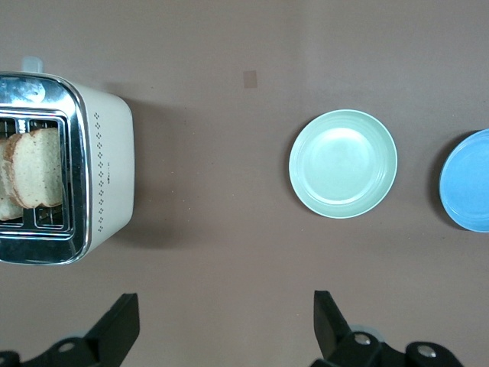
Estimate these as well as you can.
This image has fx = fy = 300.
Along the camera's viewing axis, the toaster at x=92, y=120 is 38.6 centimetres out.
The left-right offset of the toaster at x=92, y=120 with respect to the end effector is 19.2 centimetres left.
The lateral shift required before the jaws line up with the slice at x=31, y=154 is 25.2 centimetres left.
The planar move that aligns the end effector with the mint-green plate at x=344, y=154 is 19.1 centimetres right and 8.7 centimetres up.
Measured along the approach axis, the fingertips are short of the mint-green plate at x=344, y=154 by 39.5 centimetres.
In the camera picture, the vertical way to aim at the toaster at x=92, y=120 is up.
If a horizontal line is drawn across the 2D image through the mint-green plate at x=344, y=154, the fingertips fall below it.
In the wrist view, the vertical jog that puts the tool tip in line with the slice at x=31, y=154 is 8.4 centimetres up.
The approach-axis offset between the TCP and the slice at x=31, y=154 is 20.0 centimetres.
